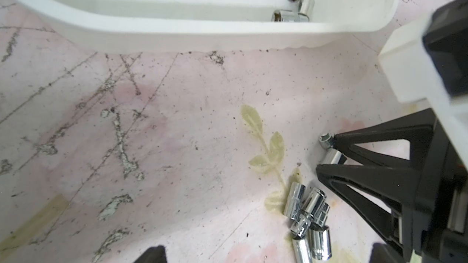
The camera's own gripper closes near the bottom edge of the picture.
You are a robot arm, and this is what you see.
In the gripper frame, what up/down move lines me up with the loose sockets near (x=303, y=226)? Down 7.5 cm.
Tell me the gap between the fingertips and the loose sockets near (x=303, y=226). 11.3 cm.
